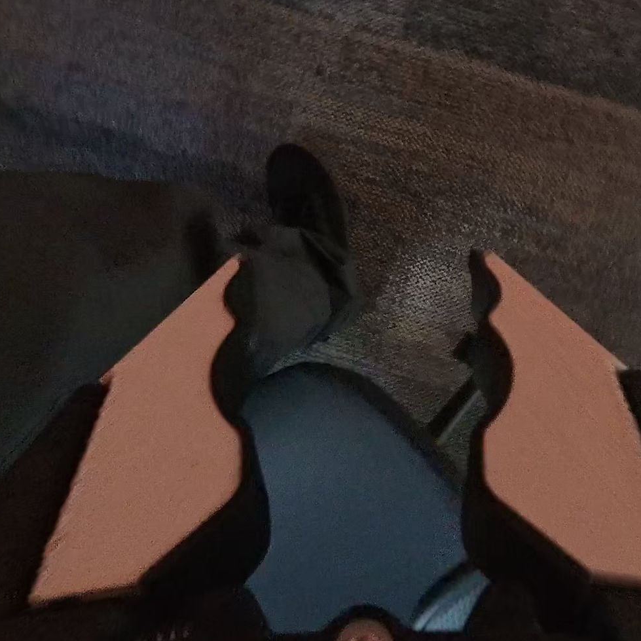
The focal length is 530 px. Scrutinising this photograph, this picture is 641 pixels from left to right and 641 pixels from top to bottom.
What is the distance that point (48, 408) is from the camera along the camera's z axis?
0.839 feet

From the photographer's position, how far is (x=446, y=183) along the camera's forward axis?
0.81 metres

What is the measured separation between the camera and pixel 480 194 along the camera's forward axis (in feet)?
2.64

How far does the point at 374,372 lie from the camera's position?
86.6 centimetres

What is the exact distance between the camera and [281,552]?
0.41 metres

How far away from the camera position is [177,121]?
86.5 cm

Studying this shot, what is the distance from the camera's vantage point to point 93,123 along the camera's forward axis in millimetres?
887

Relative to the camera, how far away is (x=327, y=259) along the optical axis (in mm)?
619
